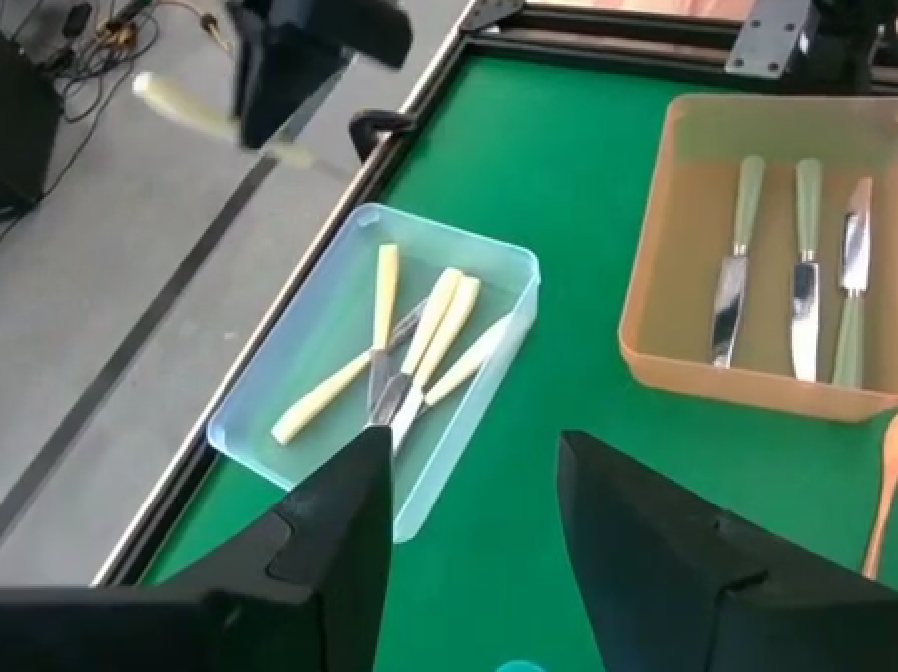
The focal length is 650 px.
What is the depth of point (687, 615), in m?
0.065
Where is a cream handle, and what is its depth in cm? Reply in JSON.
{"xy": [444, 288], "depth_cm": 58.8}
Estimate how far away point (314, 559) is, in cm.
6.3
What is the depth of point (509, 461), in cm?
51.1
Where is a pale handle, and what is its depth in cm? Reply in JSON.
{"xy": [298, 415], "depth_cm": 56.7}
